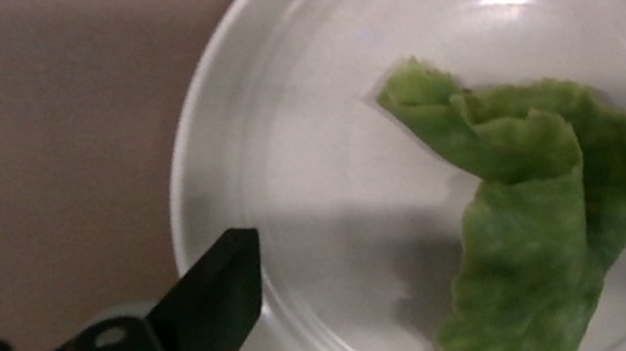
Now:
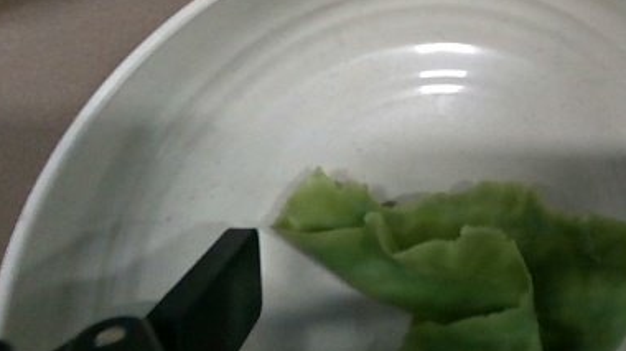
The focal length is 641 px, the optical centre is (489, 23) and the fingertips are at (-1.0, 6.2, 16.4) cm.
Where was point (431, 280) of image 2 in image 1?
[500, 152]
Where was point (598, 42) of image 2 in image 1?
out of view
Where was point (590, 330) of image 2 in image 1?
out of view
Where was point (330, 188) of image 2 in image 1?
[421, 74]
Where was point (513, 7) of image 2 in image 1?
out of view
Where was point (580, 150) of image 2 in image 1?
out of view
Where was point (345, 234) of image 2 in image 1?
[433, 109]
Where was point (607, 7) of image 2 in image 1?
out of view
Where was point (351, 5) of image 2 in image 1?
out of view
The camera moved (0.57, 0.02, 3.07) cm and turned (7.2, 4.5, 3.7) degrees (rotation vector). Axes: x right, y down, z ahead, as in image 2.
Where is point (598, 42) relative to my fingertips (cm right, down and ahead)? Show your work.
Match in image 1: out of view, so can't triangulate
Estimated depth: about 18.5 cm
Right of the camera = (x - centre x) * depth / focal length = (598 - 489) * 18.5 / 641 = 3.1 cm
Down from the camera = (y - centre y) * depth / focal length = (42 - 23) * 18.5 / 641 = 0.5 cm
Offset = (right, down, depth) - fingertips = (3.1, 0.5, 18.5) - (-1.0, 6.2, 16.4) = (4.1, -5.7, 2.1) cm
Between the fingers? no
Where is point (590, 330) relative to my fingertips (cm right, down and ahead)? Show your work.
Match in image 1: out of view, so can't triangulate
Estimated depth: about 16.0 cm
Right of the camera = (x - centre x) * depth / focal length = (590 - 489) * 16.0 / 641 = 2.5 cm
Down from the camera = (y - centre y) * depth / focal length = (330 - 23) * 16.0 / 641 = 7.7 cm
Offset = (right, down, depth) - fingertips = (2.5, 7.7, 16.0) - (-1.0, 6.2, 16.4) = (3.5, 1.5, -0.4) cm
Between the fingers? maybe
